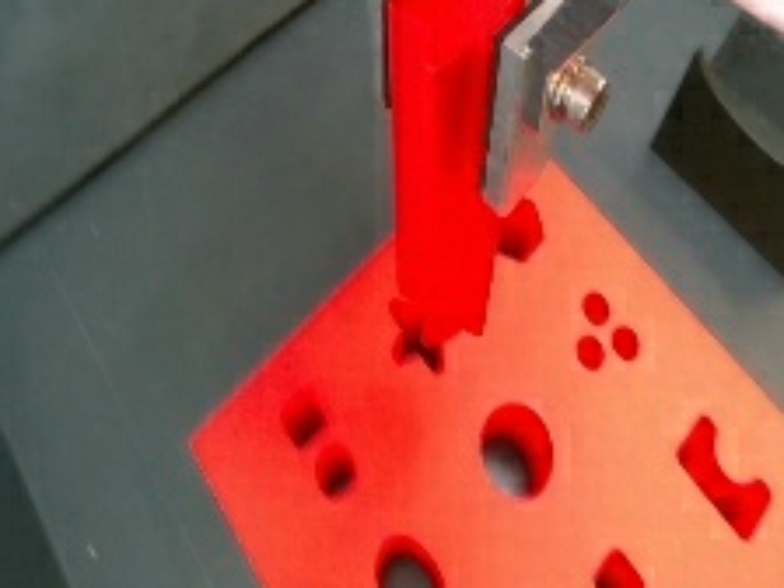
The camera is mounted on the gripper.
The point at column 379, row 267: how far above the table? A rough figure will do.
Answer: ~5 cm.
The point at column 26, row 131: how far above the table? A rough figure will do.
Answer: ~3 cm.
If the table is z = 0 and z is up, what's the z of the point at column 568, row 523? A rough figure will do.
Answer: ~5 cm.
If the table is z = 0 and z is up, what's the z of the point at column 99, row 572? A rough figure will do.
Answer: ~0 cm.
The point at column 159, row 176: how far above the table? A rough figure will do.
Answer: ~0 cm.
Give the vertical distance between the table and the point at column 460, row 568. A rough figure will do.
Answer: ~5 cm.
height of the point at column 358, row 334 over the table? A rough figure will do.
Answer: ~5 cm.
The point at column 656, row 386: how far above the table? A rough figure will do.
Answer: ~5 cm.
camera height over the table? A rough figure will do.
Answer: ~32 cm.
